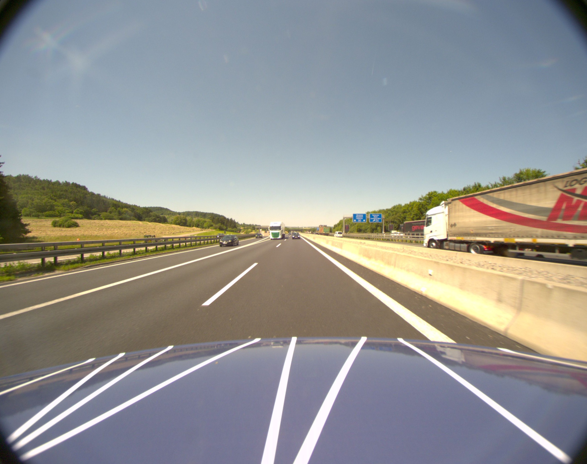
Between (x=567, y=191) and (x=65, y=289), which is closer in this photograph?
(x=65, y=289)

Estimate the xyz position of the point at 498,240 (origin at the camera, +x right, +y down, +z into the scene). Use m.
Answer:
(11.33, 0.32, 11.47)

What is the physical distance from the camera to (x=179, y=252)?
19.6 meters

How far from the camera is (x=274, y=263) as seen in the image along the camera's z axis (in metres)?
11.0

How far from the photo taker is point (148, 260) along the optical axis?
46.3 feet

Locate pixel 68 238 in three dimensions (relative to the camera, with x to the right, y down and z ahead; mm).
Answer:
(-59805, 1158, 54624)

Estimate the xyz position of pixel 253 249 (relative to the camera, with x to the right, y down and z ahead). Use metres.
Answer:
(-4.13, 1.49, 20.64)

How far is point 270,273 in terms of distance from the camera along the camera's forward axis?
8373mm

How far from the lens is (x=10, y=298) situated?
6061mm

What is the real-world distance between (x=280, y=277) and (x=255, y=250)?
11982mm

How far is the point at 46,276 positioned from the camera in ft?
30.7

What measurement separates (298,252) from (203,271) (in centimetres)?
801

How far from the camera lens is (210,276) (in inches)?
321

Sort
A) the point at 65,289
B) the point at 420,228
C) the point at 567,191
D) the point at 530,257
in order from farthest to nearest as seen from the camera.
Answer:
1. the point at 420,228
2. the point at 530,257
3. the point at 567,191
4. the point at 65,289

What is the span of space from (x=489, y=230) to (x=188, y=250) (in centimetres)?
2436

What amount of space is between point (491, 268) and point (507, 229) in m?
7.89

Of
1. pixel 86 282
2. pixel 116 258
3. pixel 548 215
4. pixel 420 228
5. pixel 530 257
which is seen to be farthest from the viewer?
pixel 420 228

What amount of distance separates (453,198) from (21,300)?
67599mm

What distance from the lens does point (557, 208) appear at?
8.88 m

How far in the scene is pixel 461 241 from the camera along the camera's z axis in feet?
46.3

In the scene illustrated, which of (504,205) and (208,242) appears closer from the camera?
(504,205)

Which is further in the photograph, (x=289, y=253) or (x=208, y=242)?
(x=208, y=242)

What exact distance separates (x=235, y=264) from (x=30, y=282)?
7739 mm
